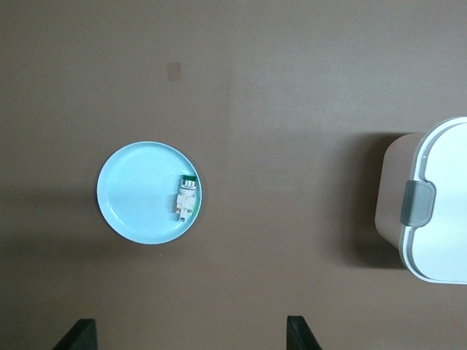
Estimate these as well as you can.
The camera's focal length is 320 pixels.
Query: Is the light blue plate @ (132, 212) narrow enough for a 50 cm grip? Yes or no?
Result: yes
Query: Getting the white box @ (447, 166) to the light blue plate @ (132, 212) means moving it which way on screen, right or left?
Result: left
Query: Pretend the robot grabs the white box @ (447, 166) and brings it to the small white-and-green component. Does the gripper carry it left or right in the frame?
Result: left
